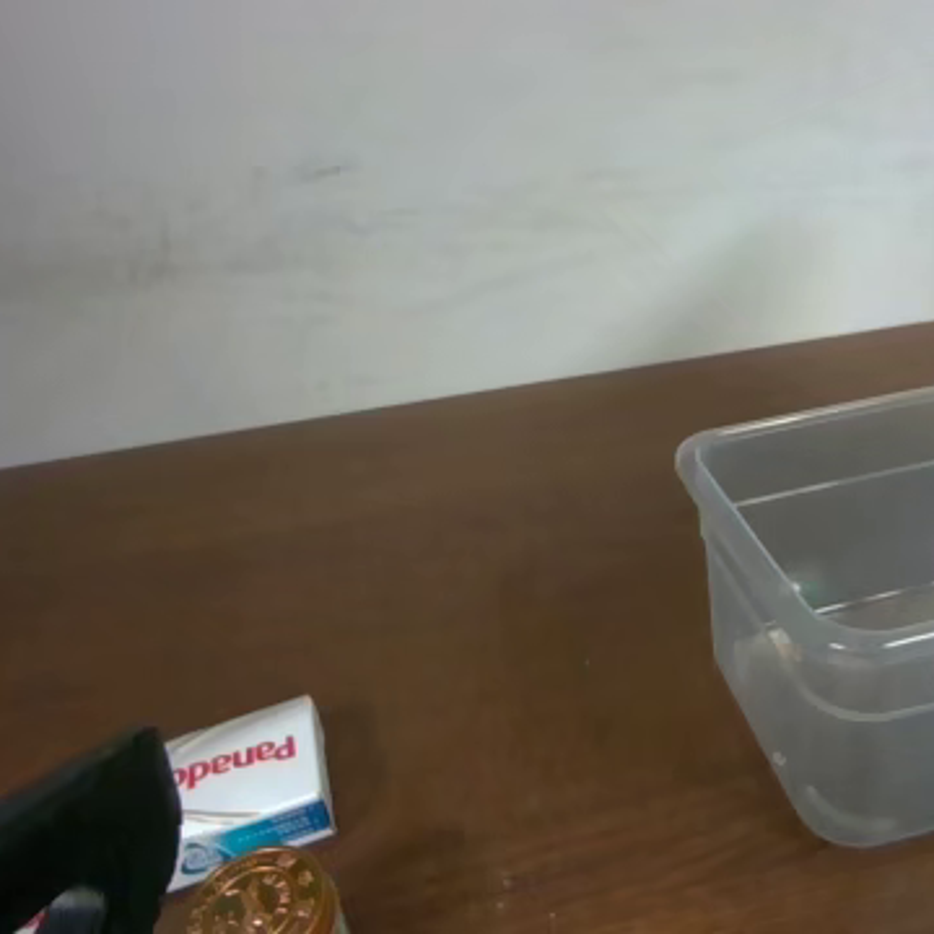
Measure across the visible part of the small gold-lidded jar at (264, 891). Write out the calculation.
Actual size ≈ 3.8 cm
Endpoints: (198, 891), (335, 891)
Size in pixels = 335 - 198 = 137 px
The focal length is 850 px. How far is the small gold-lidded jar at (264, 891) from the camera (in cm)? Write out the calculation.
Distance = focal length × actual size / size in pixels = 850 × 3.8 / 137 = 23.6 cm
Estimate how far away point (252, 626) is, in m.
0.41
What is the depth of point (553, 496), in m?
0.49
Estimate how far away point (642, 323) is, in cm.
63.0
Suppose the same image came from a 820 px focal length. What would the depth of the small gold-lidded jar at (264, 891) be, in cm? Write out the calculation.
Distance = focal length × actual size / size in pixels = 820 × 3.8 / 137 = 22.7 cm
